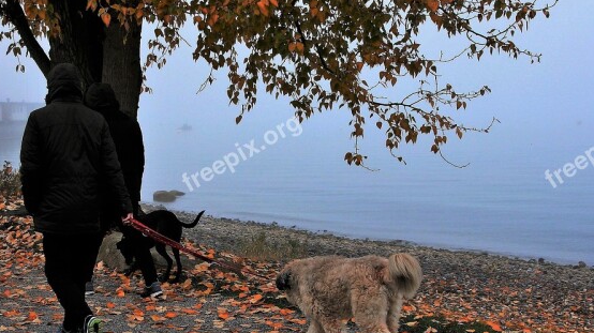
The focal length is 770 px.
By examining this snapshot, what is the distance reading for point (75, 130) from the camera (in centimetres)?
663

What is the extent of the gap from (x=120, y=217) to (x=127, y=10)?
14.8 ft

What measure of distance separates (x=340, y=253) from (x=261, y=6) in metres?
13.3

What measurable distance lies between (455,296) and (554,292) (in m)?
3.82

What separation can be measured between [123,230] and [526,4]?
8597mm

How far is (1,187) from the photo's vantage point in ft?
62.3

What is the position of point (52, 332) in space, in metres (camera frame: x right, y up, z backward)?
(-2.63, -1.78, -8.08)

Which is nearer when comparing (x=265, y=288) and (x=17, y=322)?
(x=17, y=322)

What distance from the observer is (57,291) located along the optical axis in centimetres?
683

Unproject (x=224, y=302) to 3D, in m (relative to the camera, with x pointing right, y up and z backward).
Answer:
(-0.94, -1.76, -9.83)

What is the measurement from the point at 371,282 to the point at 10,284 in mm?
6710

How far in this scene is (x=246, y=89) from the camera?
52.4 ft

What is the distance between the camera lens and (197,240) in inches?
842

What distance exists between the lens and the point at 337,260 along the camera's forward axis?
266 inches

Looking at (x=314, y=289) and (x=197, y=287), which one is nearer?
(x=314, y=289)

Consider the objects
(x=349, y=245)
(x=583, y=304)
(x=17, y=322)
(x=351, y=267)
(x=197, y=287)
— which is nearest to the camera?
(x=351, y=267)

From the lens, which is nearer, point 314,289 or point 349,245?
point 314,289

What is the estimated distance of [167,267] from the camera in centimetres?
1096

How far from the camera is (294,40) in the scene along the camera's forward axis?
11427 mm

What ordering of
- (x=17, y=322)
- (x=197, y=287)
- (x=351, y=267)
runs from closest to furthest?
(x=351, y=267) → (x=17, y=322) → (x=197, y=287)

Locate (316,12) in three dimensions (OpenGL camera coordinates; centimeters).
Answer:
(27, 212, -1061)

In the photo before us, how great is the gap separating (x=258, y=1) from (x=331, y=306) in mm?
4718

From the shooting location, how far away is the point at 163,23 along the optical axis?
45.3 ft
